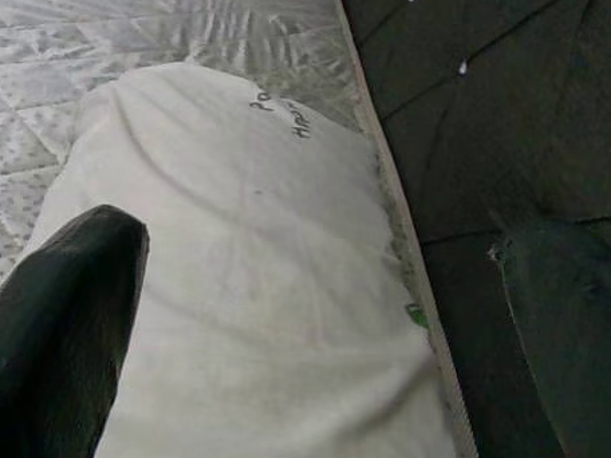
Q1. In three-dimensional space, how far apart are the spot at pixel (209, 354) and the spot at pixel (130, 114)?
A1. Around 27.5 cm, point to point.

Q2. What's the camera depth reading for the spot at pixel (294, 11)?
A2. The camera is 114.1 cm from the spot at pixel (294, 11).

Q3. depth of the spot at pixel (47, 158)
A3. Maybe 60.2 cm.

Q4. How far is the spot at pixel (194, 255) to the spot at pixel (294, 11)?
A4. Around 92.1 cm, point to point.

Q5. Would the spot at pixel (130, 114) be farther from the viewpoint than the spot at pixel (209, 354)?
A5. yes

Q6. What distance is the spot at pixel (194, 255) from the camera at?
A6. Depth: 35.9 cm.

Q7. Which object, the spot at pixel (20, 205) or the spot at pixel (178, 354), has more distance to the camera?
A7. The farther one is the spot at pixel (20, 205).

